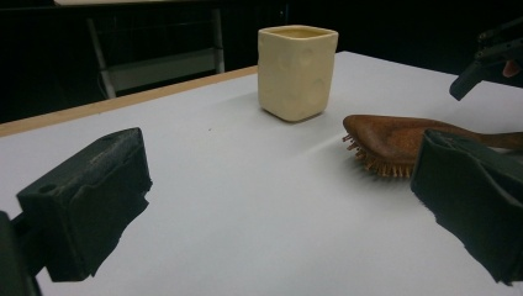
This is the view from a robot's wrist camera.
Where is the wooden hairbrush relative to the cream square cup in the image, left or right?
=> Right.
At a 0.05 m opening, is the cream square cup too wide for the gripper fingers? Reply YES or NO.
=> YES.
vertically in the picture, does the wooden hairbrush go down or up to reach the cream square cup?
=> Up.
